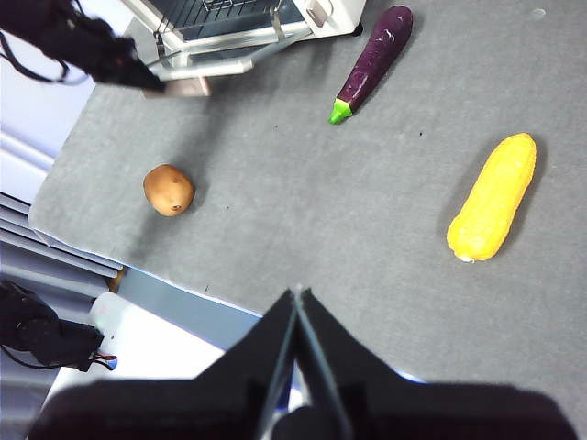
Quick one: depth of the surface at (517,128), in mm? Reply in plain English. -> Measured from the camera, the surface at (517,128) is 425 mm away.
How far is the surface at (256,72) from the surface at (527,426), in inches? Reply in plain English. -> Straight-line distance, the surface at (256,72) to the surface at (527,426): 26.5 in.
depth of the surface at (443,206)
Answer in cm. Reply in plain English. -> The camera is separated from the surface at (443,206) by 43.2 cm.
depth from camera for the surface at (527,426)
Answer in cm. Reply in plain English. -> From the viewpoint of this photo, the surface at (527,426) is 5.3 cm away.
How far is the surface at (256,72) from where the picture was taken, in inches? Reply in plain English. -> Seen from the camera, the surface at (256,72) lies at a depth of 26.2 in.
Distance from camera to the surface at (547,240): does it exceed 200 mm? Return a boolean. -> true
